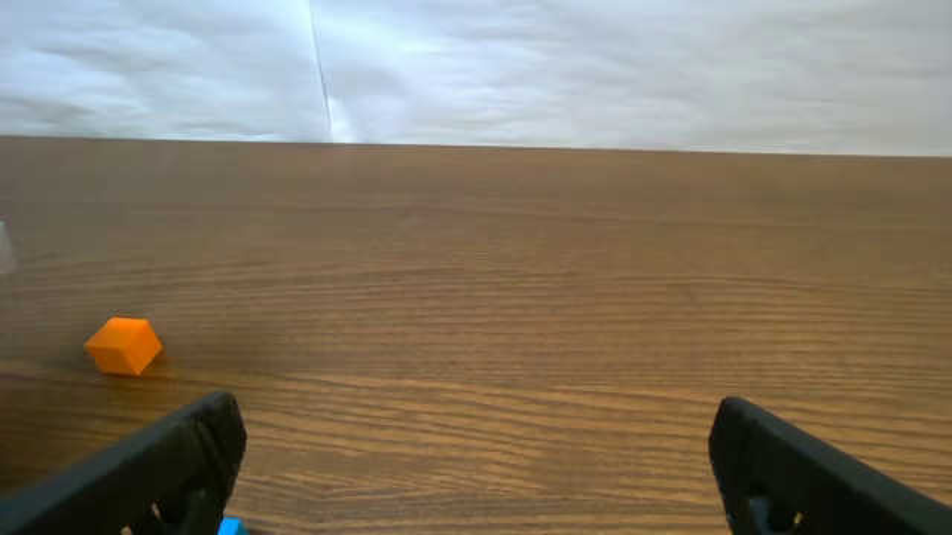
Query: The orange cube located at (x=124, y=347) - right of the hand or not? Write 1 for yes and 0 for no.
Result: 0
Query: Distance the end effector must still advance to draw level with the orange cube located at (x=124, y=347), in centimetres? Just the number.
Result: 17.1
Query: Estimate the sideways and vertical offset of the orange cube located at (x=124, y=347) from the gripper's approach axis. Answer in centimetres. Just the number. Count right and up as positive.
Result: (-22.6, -11.4)
